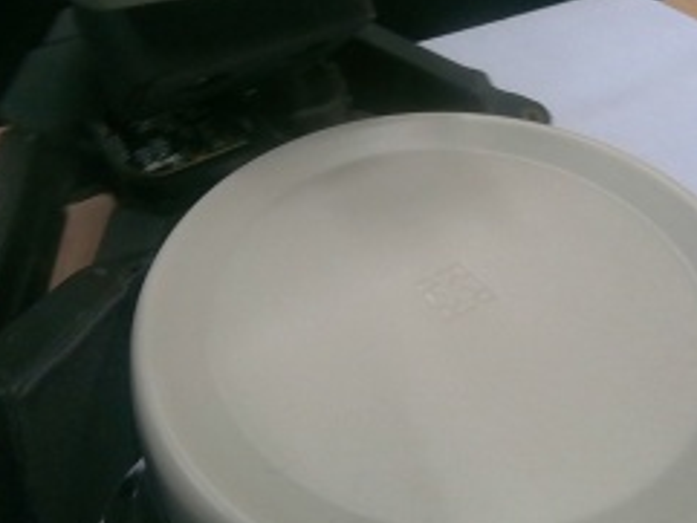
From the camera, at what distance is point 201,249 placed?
0.272 feet

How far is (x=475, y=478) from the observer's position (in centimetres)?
6.2

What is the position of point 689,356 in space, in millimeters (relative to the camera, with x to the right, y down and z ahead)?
(39, 11, 69)

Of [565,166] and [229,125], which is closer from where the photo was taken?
[565,166]

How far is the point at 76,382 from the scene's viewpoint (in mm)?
70

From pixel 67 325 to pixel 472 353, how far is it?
46mm

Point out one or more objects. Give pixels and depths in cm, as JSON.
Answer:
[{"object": "lid", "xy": [455, 316], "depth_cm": 7.5}]

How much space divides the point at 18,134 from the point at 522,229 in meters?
0.093

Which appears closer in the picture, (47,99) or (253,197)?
(253,197)

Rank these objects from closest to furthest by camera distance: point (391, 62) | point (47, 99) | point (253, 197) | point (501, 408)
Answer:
point (501, 408)
point (253, 197)
point (47, 99)
point (391, 62)

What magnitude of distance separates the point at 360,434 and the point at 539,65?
1.420ft

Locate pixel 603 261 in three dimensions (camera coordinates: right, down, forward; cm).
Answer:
(3.3, 0.0, 7.9)

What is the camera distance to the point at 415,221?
8.5cm

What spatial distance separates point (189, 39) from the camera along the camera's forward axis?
0.319ft

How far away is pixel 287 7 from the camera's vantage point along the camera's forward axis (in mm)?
102

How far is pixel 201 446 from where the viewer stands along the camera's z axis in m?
0.065

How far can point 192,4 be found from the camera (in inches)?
3.84

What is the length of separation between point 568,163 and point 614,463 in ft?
0.149
